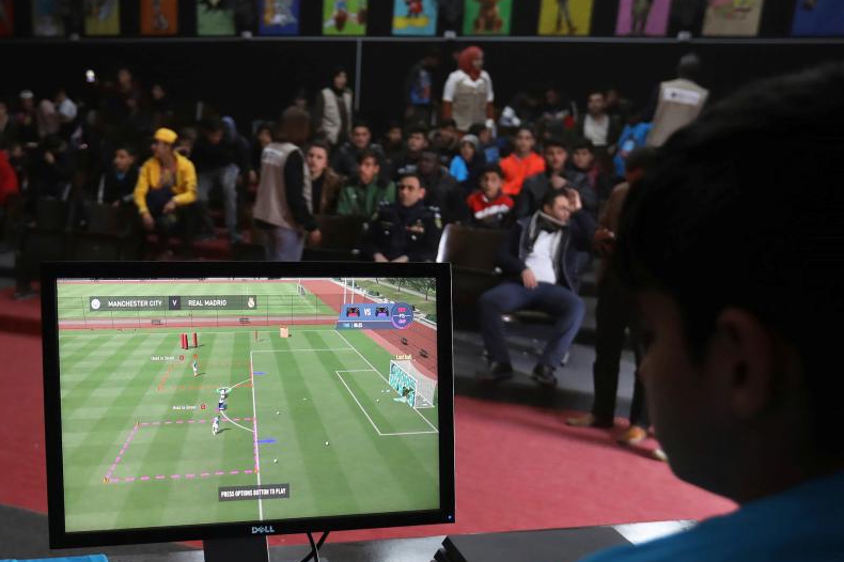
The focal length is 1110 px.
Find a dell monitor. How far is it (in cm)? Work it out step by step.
Location: (243, 420)
Endpoints: (47, 439), (451, 397)
Apparent span = sqrt((451 - 47)^2 + (439 - 397)^2) = 406 px
True span: about 43.9 cm
Distance from the camera = focal length * true span / apparent span = 1110 * 43.9 / 406 = 120.0 cm
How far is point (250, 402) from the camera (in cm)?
119.7
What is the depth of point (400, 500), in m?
1.225
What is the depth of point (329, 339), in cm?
120.7
